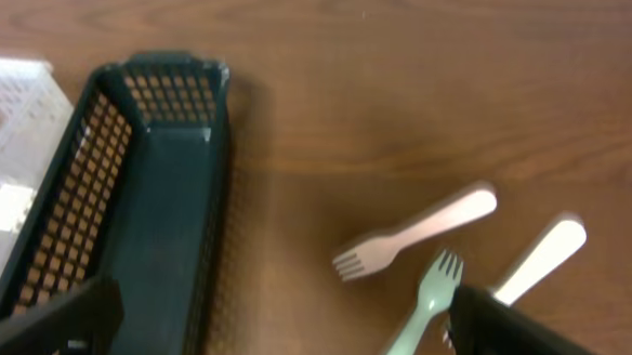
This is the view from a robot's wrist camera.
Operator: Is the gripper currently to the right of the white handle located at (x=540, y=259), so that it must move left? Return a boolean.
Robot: False
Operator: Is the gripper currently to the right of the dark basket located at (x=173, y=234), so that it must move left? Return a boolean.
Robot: True
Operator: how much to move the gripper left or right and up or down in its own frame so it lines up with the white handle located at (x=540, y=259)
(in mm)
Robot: 213 right / 110 down
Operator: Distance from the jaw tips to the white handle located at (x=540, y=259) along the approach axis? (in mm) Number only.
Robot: 164
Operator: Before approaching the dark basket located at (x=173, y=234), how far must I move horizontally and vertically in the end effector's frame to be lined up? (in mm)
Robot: 102 left / 110 down
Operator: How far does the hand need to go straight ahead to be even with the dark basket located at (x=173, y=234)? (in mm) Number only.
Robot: 200
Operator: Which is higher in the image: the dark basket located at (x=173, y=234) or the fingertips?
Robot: The dark basket located at (x=173, y=234)
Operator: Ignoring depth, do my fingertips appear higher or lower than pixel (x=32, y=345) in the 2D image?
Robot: Higher
